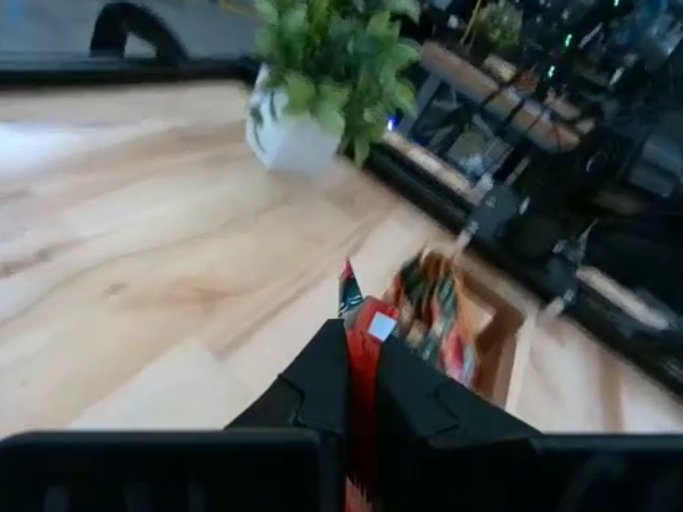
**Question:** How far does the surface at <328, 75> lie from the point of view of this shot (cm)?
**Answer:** It's about 35.8 cm away.

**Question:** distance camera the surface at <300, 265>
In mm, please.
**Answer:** About 332 mm from the camera.

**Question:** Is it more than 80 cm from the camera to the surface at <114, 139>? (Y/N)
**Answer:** N

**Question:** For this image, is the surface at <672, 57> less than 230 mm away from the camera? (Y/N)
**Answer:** N

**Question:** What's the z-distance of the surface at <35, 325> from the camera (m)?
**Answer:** About 0.199 m from the camera.

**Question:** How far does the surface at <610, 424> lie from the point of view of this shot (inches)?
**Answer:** Close to 14.5 in.

